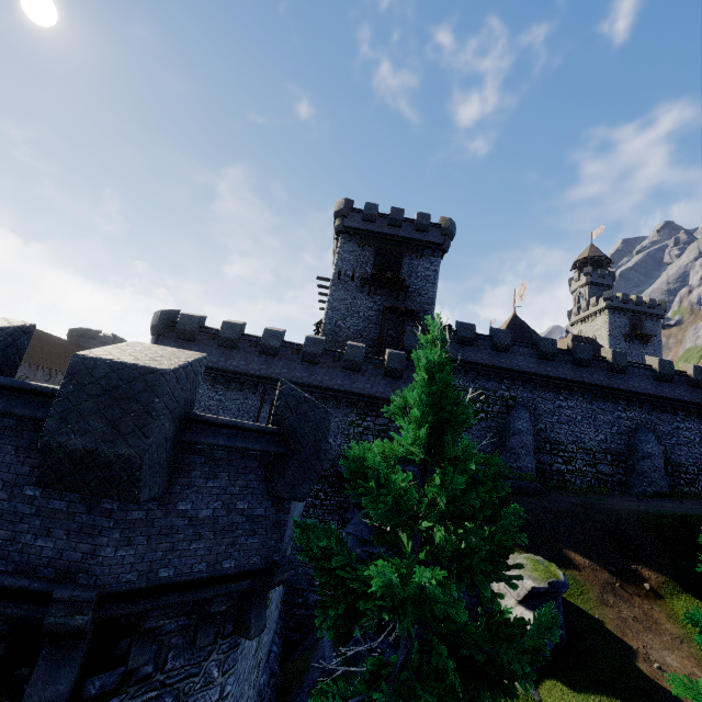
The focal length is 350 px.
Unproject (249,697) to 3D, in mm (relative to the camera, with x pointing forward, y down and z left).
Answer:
(11164, 11007, 3227)

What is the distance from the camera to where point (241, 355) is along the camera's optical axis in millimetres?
24984

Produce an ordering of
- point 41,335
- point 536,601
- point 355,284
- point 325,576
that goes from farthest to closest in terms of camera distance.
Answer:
point 41,335 > point 355,284 > point 536,601 > point 325,576

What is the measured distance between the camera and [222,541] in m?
6.11

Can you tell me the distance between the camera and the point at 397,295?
105ft

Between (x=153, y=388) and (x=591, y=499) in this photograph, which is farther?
(x=591, y=499)

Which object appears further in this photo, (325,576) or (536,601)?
(536,601)

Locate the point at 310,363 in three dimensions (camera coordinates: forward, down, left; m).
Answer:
(25.14, 0.90, 2.87)

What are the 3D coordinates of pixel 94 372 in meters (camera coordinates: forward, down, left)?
(4.78, 0.29, 3.49)

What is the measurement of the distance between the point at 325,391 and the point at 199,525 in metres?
19.1

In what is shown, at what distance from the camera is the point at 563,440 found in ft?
92.5

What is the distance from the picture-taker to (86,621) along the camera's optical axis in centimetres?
454

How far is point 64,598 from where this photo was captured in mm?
4480

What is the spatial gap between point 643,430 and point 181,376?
3538 centimetres

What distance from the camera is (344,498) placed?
23562 mm

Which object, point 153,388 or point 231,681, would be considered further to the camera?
point 231,681

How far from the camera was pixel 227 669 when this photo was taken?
6691 mm

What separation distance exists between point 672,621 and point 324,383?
20.0 meters

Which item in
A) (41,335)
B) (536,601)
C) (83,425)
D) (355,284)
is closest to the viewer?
(83,425)

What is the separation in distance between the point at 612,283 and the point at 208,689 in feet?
300

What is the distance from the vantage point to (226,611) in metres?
6.62

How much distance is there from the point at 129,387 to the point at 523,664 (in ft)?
22.4

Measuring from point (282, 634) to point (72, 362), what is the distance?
21635mm
